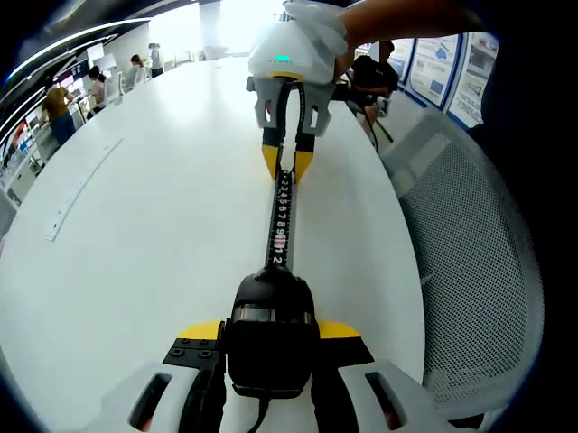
**Guess how far pixel (x=231, y=110) is from the lens. [millimetres] Digits only.**
383

**Need depth of pixel (x=177, y=141) from the camera. [millimetres] Digits only.**
303

**What's the distance between pixel (x=177, y=141) and pixel (x=196, y=146)? [millimetres] Digits only.**
56

**Checking: how far is pixel (x=196, y=242) from my camera right now? [millimetres] Digits only.**
194

**Depth estimate for pixel (x=425, y=257), please. [millimetres] Digits only.**
215

**How far is it from pixel (x=425, y=257) over to pixel (x=380, y=179)? [millimetres] Digits only.**
148

